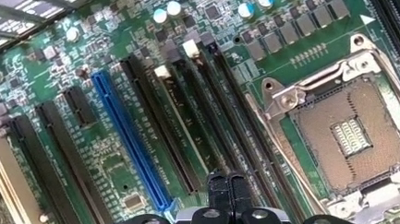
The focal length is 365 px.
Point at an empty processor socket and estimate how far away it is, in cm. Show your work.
Location: (351, 134)
Opposite edges: (329, 92), (374, 182)
Size in the image = √((374 - 329)² + (182 - 92)²) = 101 px
Real size ≈ 5.7 cm
Distance = focal length × real size / size in the image = 365 × 5.7 / 101 = 20.6 cm
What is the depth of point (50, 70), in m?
0.229
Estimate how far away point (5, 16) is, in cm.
19.2
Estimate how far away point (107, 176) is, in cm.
22.7
